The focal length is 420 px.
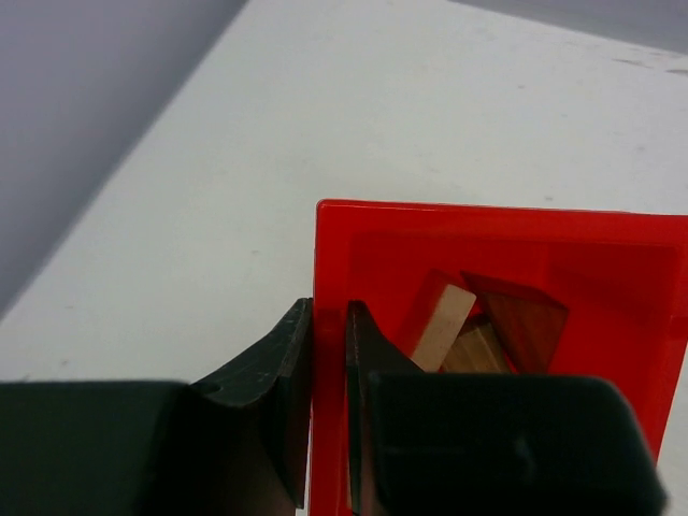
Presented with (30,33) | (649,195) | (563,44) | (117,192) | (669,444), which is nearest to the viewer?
(669,444)

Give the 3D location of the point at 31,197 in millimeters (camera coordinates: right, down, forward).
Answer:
(-297, -60, 385)

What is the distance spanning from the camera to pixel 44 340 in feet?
1.210

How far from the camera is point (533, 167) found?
337 mm

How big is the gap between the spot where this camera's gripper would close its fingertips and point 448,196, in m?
0.227

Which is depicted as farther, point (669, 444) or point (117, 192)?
point (117, 192)

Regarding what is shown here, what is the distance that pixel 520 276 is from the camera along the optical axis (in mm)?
200

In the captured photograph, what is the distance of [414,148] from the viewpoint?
0.365m

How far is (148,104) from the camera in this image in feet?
1.429

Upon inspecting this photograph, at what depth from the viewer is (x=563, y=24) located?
382mm

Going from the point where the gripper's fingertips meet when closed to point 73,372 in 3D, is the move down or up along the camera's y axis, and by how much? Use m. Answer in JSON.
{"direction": "down", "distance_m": 0.070}

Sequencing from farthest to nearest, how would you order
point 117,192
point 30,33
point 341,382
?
point 117,192 > point 30,33 > point 341,382

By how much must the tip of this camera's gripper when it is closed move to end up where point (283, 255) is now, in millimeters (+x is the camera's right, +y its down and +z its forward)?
(-48, -29, 201)

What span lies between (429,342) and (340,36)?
14.65 inches

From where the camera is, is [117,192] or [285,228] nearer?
[285,228]

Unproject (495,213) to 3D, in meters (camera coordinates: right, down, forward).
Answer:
(0.041, -0.014, 0.120)

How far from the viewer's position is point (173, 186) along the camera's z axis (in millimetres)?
398

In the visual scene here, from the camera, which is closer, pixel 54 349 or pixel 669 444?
pixel 669 444

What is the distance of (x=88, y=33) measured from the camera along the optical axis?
0.364m

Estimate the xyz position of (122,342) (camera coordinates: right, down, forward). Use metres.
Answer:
(-0.195, 0.069, 0.354)

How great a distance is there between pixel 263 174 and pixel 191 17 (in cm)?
20.3

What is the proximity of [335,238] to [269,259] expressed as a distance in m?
0.239

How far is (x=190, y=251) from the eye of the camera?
368 millimetres

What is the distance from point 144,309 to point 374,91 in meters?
0.288

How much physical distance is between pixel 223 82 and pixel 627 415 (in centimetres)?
47.8

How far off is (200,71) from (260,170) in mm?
163

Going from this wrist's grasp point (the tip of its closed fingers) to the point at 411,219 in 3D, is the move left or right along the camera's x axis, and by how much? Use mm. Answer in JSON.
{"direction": "right", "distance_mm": 25}
